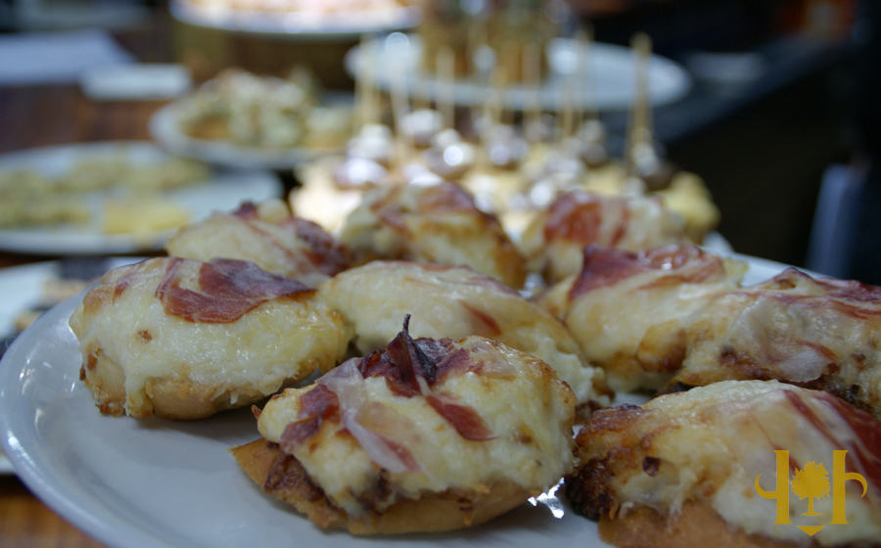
The distance separating the bread crust at <392, 518> and the white ceramic plate at <554, 83> is roughly 0.641 metres.
The longest measurement of the white ceramic plate at <554, 83> is around 0.263 metres.
From where the picture was taken, the white ceramic plate at <554, 83> is about 0.897 metres away.
